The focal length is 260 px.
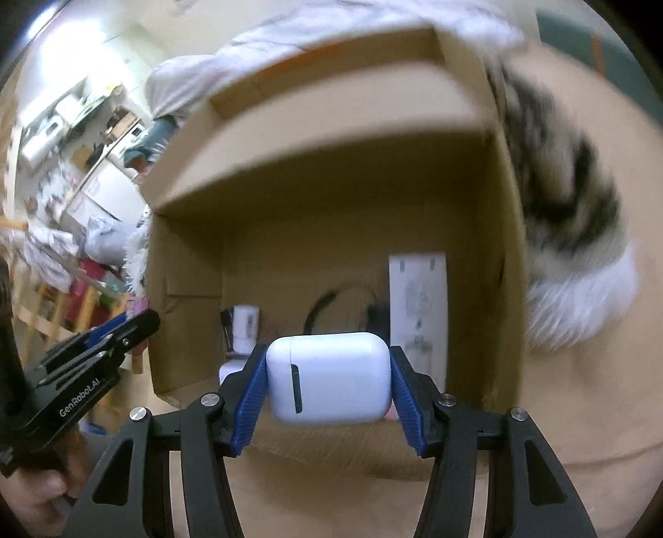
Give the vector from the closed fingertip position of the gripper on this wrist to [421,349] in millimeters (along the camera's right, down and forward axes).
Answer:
(68, 11, 52)

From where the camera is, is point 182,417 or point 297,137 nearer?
point 182,417

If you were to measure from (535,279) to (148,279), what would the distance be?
0.334 m

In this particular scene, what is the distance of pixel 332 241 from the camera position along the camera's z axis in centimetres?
23.3

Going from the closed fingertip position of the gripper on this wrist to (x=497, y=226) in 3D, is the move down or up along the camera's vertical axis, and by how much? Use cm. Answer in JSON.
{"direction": "up", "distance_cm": 6.9}

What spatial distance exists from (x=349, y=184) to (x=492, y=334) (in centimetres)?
14.4

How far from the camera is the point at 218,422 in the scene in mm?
68

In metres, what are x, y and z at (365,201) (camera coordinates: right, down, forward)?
(0.030, -0.073, 0.210)

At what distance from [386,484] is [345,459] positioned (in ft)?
0.280

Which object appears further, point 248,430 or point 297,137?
point 297,137

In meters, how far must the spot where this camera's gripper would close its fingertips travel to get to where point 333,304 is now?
0.103

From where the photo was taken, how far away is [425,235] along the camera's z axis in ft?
0.655

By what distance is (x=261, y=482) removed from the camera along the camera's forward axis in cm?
19.8

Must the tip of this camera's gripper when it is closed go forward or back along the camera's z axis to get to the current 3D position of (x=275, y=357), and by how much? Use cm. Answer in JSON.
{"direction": "back", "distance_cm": 2.5}

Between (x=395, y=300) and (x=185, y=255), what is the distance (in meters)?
0.212

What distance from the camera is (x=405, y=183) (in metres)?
0.171

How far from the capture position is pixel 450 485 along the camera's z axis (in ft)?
0.136

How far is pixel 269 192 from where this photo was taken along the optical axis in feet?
0.617

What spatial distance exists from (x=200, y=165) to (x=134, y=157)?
0.371 m

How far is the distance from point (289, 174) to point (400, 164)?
0.074 metres

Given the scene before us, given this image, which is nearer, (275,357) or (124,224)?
(275,357)

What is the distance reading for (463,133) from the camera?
10.1cm

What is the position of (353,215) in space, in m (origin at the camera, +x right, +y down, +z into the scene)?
(0.021, -0.064, 0.225)

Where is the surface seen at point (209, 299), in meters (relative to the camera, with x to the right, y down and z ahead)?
(-0.137, 0.014, 0.269)

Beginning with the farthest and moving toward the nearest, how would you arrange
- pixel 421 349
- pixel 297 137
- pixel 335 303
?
1. pixel 335 303
2. pixel 421 349
3. pixel 297 137

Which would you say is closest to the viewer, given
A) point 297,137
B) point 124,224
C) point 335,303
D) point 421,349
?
point 297,137

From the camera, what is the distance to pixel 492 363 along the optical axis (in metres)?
0.130
